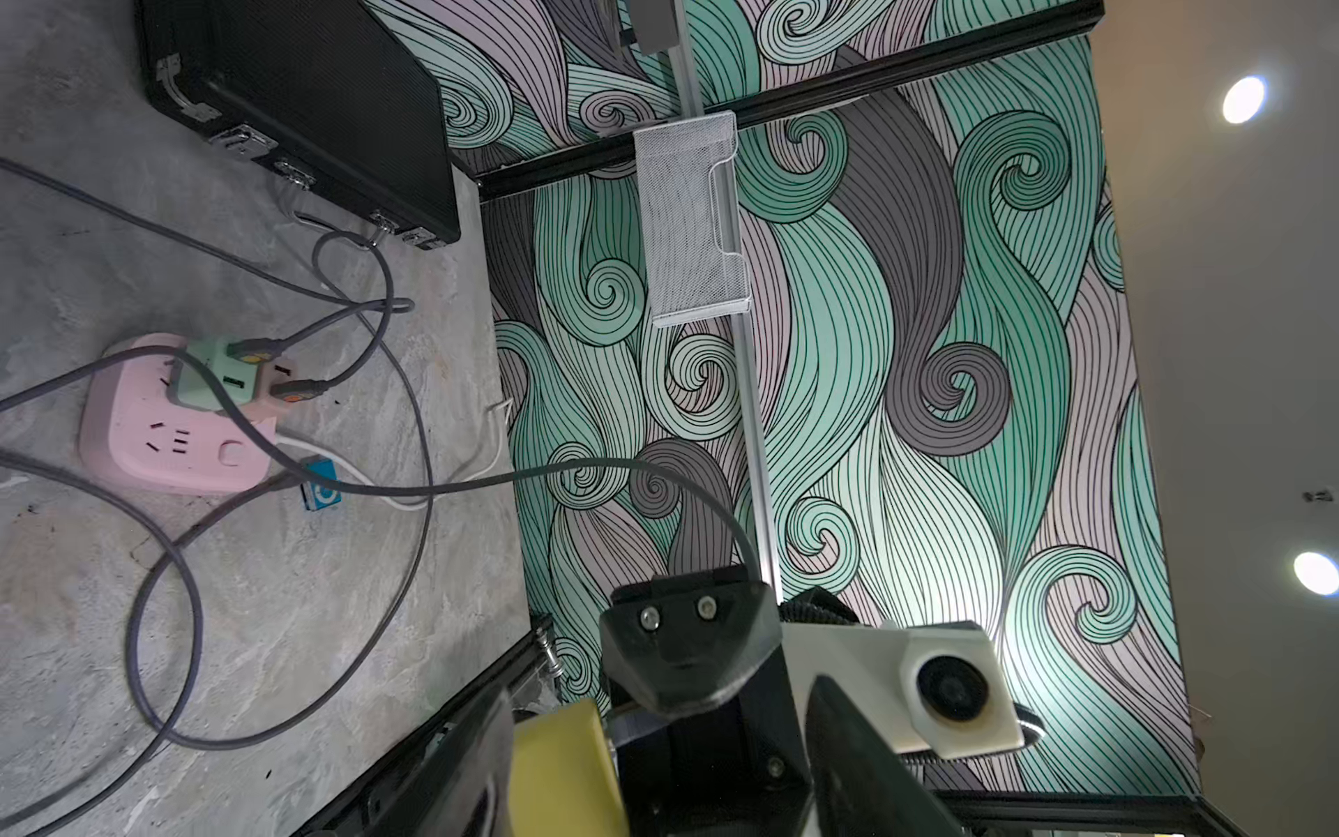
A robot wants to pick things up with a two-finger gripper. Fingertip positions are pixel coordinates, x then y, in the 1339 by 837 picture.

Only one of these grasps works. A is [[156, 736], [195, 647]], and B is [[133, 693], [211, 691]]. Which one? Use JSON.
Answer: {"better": "B", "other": "too_narrow"}

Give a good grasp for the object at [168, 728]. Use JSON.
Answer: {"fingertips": [[152, 688], [196, 693]]}

